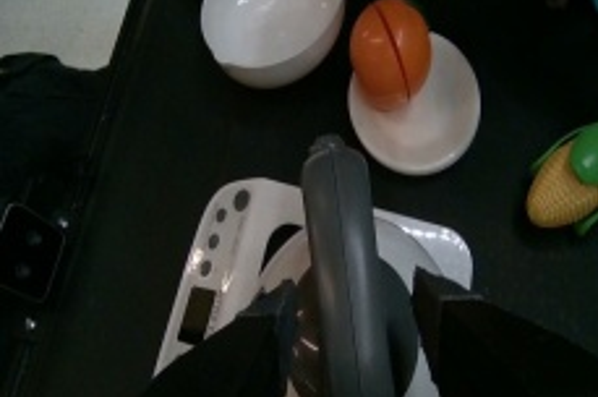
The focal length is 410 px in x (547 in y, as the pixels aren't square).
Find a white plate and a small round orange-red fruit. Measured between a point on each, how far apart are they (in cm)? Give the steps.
White plate: pixel (421, 137), depth ≈ 27.5 cm
Small round orange-red fruit: pixel (390, 48), depth ≈ 25.7 cm
Difference across the image ≈ 4.5 cm
Depth difference = 27.5 - 25.7 = 1.8 cm
Straight-line distance = √(difference across the image² + depth difference²) = √(4.5² + 1.8²) = 4.8 cm
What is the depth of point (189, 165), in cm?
30.5
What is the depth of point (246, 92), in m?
0.32
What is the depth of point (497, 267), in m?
0.26
